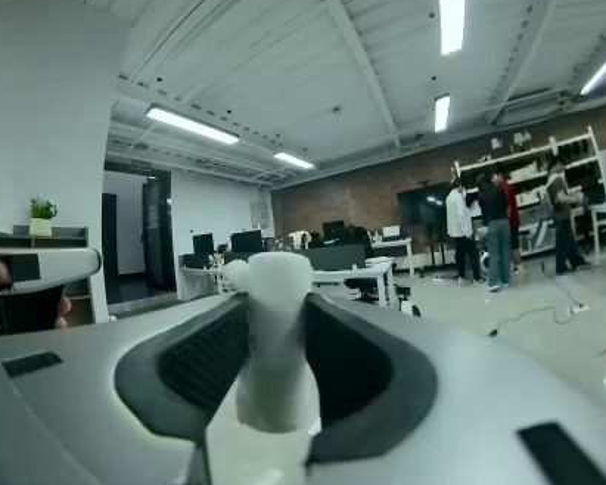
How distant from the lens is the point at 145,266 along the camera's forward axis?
12.387 ft

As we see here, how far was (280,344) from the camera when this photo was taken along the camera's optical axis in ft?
0.377

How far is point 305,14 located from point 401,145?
3.781 meters

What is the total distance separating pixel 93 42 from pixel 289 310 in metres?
1.864

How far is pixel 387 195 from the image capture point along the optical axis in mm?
4594

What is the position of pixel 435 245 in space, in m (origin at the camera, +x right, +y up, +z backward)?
(2.655, -0.147, -4.272)

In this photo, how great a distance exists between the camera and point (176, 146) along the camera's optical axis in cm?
282.5

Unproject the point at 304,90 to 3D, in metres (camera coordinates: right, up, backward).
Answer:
(0.058, 1.788, -2.247)

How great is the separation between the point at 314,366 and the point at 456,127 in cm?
512.5

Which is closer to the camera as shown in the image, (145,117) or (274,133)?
(145,117)

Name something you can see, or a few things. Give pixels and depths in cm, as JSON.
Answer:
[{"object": "cylinder", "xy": [276, 339], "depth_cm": 11.4}]

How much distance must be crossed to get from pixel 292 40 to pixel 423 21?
4.128 ft

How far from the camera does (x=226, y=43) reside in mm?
1326

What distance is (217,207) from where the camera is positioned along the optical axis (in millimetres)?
4673

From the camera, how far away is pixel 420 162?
415.2 cm

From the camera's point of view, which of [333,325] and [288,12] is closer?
[333,325]

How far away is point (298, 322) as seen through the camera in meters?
0.114

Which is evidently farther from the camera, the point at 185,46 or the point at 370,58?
the point at 370,58
